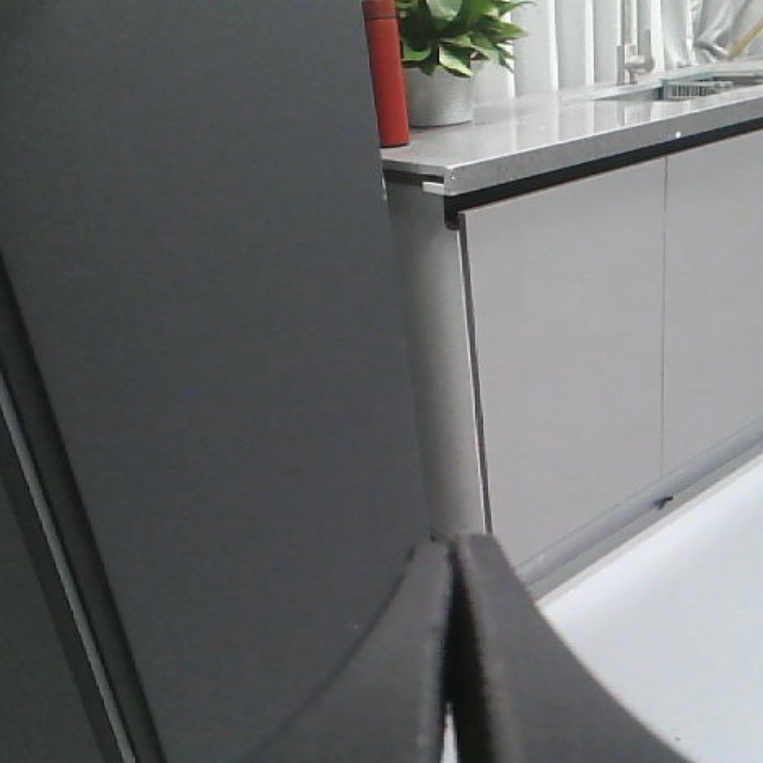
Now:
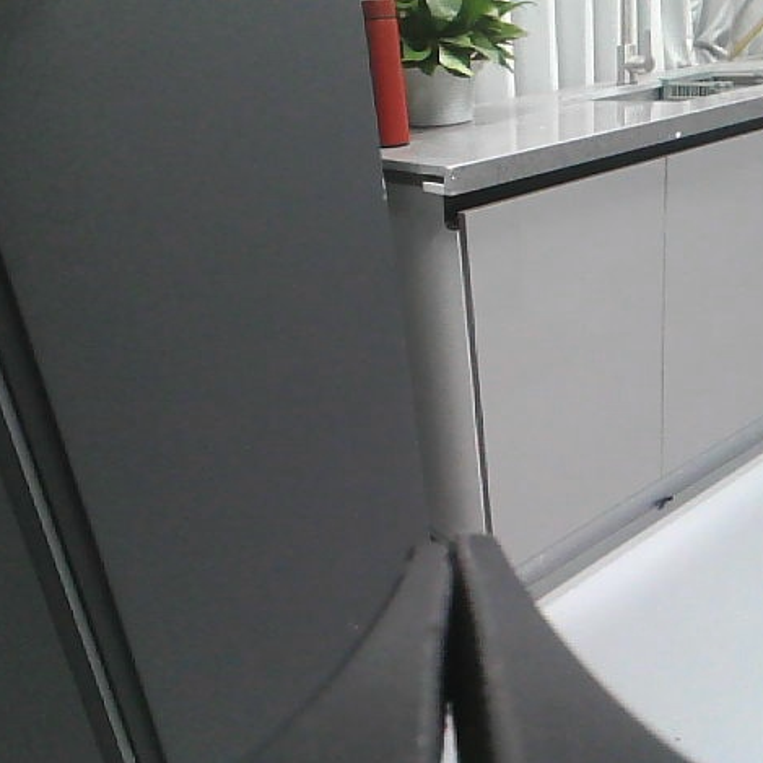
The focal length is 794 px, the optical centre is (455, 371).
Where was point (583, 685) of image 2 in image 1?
on the gripper
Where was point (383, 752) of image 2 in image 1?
on the gripper
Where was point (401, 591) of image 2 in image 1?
on the gripper
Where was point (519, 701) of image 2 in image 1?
on the gripper
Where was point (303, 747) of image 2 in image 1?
on the gripper
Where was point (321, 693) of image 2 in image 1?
on the gripper
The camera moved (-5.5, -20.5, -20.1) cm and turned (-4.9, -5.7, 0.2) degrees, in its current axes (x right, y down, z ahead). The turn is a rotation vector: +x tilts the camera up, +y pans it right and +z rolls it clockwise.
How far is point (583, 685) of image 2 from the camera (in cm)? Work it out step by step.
Same point in image 1: it moves with the camera, so can't triangulate
Estimated depth ≈ 7.7 cm
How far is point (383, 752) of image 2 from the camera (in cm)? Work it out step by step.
Same point in image 1: it moves with the camera, so can't triangulate
Estimated depth ≈ 6.5 cm
